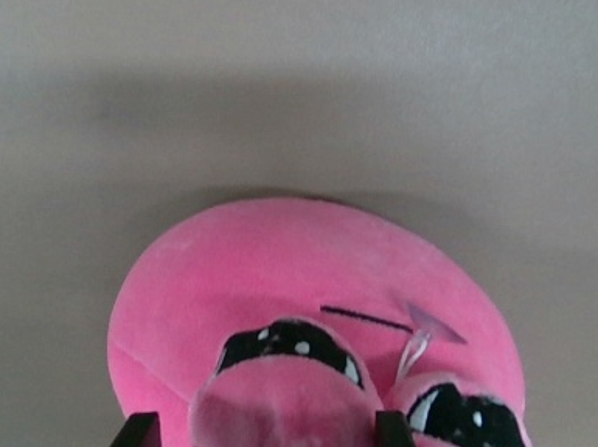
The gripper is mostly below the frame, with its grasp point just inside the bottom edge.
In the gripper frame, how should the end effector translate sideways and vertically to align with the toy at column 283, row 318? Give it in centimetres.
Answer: right: 0.3; up: 2.3
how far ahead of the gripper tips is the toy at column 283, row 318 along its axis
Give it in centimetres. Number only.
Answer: 3.8
